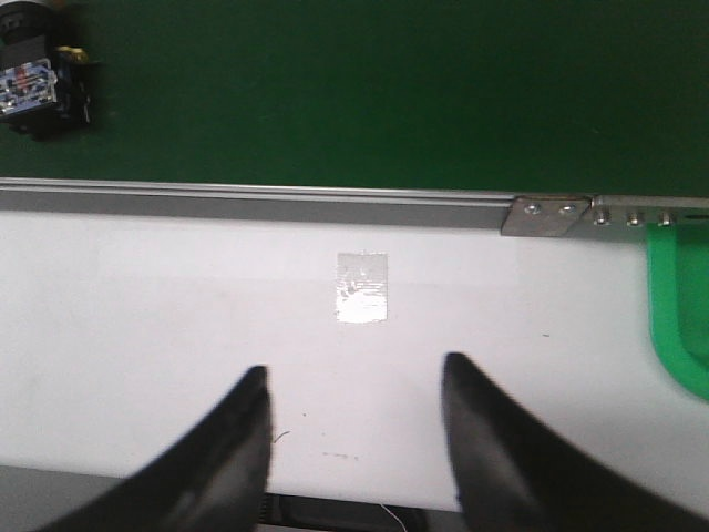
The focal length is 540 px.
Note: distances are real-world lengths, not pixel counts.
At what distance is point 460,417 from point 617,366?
234 millimetres

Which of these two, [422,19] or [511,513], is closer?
[511,513]

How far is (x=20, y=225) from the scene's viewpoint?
357 millimetres

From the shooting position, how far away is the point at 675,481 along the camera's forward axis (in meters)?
0.279

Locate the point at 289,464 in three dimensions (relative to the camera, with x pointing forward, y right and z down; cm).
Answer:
(30.5, -3.4, 11.8)

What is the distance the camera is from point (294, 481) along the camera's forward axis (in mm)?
303

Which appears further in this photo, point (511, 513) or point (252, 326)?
point (252, 326)

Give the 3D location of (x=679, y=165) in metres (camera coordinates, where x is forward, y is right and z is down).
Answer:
(0.243, 0.145, -0.039)

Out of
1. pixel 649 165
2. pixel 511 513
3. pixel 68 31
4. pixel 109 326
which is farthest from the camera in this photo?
pixel 109 326

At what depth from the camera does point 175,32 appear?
0.290m

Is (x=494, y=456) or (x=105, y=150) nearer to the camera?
(x=494, y=456)

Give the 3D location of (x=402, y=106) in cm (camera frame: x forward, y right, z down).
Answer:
(26.6, 2.5, -7.1)

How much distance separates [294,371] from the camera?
12.43 inches

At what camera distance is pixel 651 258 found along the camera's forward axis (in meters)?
0.274

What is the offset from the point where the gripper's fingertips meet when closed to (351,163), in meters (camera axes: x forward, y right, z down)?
(0.147, -0.003, -0.075)

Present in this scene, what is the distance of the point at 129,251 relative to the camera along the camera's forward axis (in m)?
0.344

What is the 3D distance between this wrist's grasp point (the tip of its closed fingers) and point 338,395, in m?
0.200

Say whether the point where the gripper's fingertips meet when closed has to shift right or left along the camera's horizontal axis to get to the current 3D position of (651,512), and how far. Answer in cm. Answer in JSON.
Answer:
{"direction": "right", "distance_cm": 3.1}

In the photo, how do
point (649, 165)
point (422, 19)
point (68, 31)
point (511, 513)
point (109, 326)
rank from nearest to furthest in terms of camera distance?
point (511, 513)
point (649, 165)
point (422, 19)
point (68, 31)
point (109, 326)

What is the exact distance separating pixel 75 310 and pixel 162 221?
2.99 inches

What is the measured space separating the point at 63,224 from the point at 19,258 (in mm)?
35

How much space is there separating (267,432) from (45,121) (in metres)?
0.243

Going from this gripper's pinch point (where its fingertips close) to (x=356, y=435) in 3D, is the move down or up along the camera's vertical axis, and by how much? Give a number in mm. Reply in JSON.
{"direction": "down", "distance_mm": 69}

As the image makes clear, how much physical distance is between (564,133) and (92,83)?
0.240 metres

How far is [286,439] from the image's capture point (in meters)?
0.308

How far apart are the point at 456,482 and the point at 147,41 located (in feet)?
0.900

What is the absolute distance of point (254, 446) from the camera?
91mm
